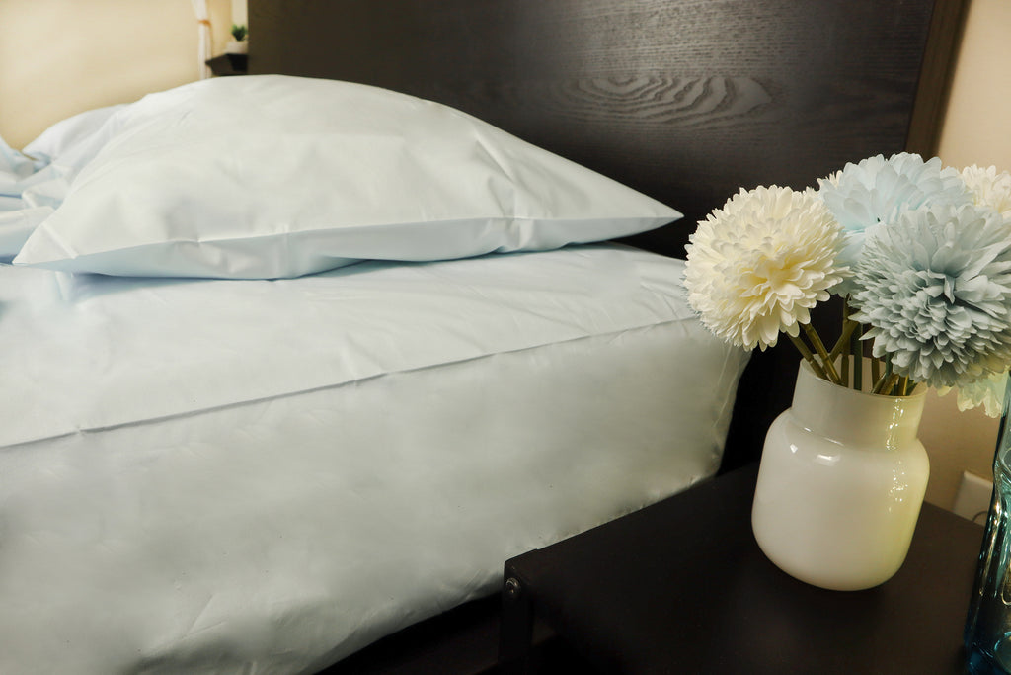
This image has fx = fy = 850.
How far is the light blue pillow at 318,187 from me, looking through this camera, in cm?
87.9 cm
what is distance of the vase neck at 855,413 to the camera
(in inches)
24.3 in
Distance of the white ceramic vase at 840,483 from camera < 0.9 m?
yes
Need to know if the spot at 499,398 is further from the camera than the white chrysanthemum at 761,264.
yes
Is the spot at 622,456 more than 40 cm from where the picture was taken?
yes
